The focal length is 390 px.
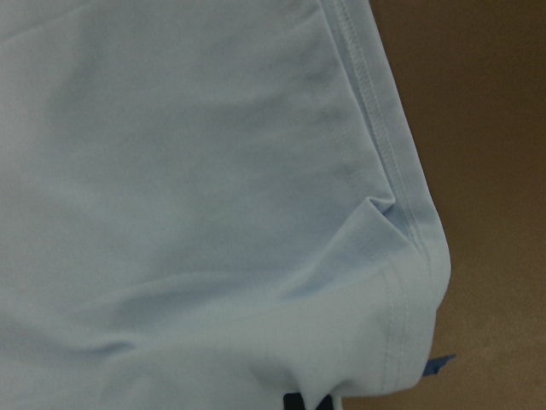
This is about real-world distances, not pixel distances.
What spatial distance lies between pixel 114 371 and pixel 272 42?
0.767ft

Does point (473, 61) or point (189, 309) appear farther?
point (189, 309)

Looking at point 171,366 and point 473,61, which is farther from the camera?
point 171,366

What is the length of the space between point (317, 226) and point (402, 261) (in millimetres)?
52

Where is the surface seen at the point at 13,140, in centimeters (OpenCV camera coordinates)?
(-16.9, -4.1, 25.5)

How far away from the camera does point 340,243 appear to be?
0.764 feet

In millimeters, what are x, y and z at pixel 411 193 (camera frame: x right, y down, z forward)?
(79, -6, 226)

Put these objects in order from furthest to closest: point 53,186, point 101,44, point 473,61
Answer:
point 53,186 > point 101,44 > point 473,61

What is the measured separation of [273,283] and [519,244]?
5.63 inches

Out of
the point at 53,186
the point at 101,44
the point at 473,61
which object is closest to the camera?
the point at 473,61

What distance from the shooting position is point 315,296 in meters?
0.223

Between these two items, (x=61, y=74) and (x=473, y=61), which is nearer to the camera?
(x=473, y=61)

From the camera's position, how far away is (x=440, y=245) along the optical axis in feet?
0.735

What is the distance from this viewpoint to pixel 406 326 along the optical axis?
208 mm

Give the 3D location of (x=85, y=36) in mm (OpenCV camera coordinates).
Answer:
(-113, -101, 237)

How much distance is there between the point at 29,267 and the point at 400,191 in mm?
249

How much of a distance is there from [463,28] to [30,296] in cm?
31.9

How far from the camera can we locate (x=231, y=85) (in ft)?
0.750

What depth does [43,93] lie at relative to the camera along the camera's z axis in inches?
9.72

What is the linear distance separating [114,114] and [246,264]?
0.123 metres

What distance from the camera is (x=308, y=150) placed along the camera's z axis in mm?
230

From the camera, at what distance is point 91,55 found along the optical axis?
0.239 m

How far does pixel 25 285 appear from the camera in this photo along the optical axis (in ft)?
0.892
